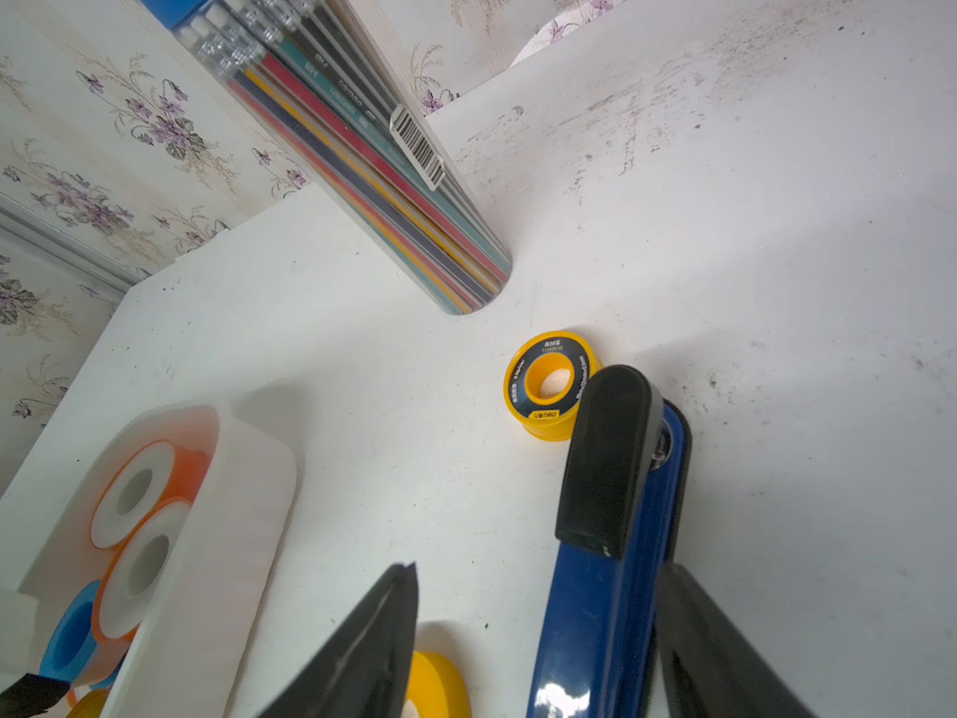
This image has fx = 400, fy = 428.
fingertip distance (the blue stapler seen at (x=607, y=472)): 54 mm
